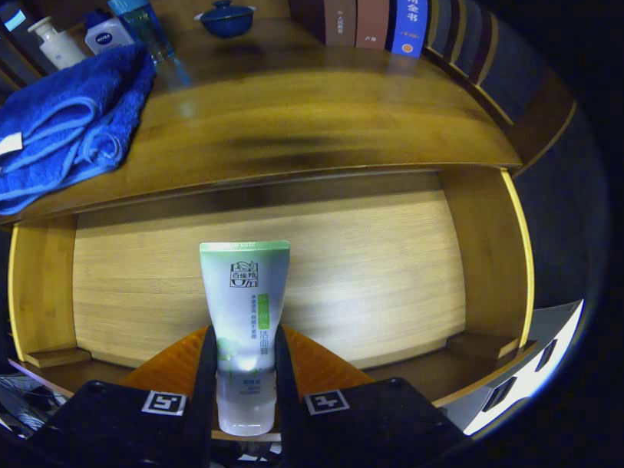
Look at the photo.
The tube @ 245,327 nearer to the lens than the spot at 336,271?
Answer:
yep
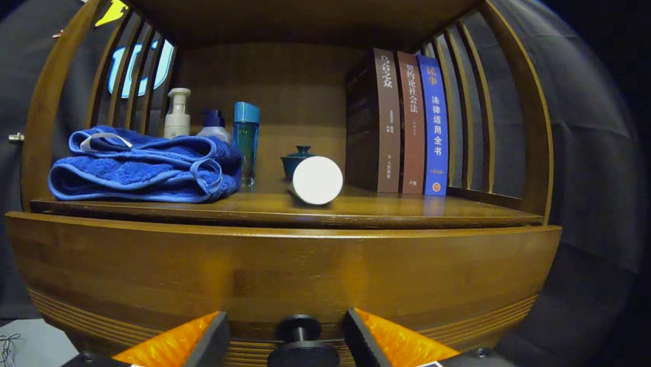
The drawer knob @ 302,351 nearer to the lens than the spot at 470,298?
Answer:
yep
